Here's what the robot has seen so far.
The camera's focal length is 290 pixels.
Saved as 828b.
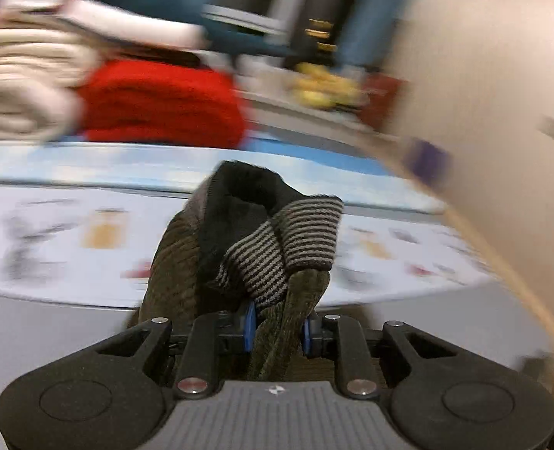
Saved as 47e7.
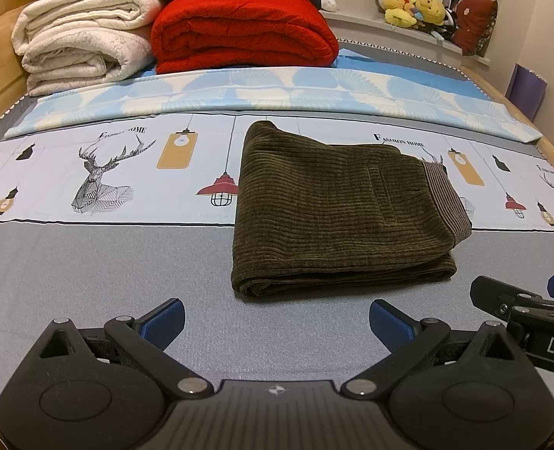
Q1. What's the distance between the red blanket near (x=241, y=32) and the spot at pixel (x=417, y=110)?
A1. The distance separating the red blanket near (x=241, y=32) and the spot at pixel (x=417, y=110) is roughly 55.1 cm.

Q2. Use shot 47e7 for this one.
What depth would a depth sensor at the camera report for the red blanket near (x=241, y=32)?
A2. Looking through the camera, the red blanket near (x=241, y=32) is about 69.5 cm away.

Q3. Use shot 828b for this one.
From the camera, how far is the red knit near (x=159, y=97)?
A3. The camera is separated from the red knit near (x=159, y=97) by 72.9 cm.

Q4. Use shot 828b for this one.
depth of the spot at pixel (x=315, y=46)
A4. The camera is separated from the spot at pixel (x=315, y=46) by 202.8 cm.

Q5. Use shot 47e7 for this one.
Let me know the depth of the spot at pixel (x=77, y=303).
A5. The camera depth at the spot at pixel (x=77, y=303) is 29.9 cm.

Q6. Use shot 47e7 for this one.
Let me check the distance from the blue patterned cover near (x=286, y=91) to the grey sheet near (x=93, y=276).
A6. The real-world distance between the blue patterned cover near (x=286, y=91) and the grey sheet near (x=93, y=276) is approximately 62.2 cm.

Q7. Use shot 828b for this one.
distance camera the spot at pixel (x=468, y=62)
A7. Along the camera's viewing axis, the spot at pixel (x=468, y=62) is 118.6 cm out.

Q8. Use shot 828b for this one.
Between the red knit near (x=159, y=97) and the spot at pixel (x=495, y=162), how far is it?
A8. A string stretched from the spot at pixel (x=495, y=162) to the red knit near (x=159, y=97) would measure 152.3 cm.

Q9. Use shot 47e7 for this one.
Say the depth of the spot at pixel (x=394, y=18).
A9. The estimated depth of the spot at pixel (x=394, y=18) from the camera is 102.9 cm.

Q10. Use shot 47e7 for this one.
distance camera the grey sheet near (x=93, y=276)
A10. The estimated depth of the grey sheet near (x=93, y=276) from the camera is 32.8 cm.

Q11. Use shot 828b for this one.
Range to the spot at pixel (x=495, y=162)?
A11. As far as I can tell, the spot at pixel (x=495, y=162) is 113.7 cm from the camera.

